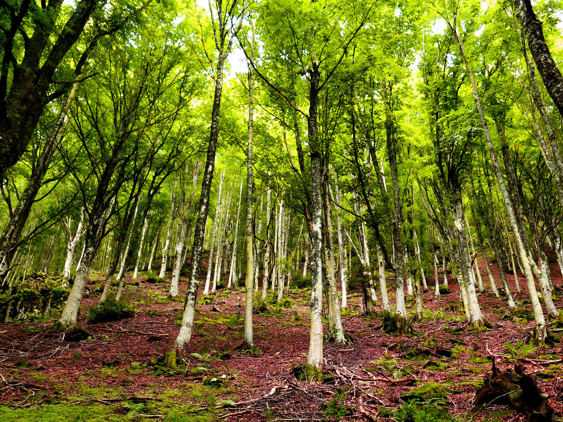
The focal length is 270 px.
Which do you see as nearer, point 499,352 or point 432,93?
point 499,352

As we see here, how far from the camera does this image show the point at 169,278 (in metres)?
27.9

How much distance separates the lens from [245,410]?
14.7 ft

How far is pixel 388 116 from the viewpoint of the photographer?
39.7 feet

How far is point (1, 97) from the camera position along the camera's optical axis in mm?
4783

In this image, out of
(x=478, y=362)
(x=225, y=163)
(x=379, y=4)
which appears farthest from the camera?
(x=225, y=163)

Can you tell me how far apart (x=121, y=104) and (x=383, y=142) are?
40.1 feet

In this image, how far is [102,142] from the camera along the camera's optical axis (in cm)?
1106

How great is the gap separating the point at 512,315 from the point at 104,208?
17.9 m

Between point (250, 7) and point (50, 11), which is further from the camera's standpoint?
point (250, 7)

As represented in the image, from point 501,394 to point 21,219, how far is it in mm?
12963

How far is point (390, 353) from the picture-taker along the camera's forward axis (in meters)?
8.11

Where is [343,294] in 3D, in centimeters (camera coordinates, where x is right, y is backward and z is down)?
(415, -1757, 547)

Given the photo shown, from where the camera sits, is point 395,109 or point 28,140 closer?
point 28,140

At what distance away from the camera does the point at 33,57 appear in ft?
18.5

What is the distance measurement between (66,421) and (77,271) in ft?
24.8

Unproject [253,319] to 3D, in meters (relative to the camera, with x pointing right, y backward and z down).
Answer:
(-1.39, -14.52, 5.71)

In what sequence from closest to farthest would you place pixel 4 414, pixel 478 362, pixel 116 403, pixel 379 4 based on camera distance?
pixel 4 414, pixel 116 403, pixel 478 362, pixel 379 4

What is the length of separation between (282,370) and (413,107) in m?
13.6

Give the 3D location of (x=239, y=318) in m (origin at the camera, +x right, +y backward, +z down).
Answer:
(-2.03, -13.84, 5.41)

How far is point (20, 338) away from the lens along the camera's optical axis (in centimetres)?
902

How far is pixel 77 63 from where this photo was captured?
9085 mm

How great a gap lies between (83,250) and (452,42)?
672 inches
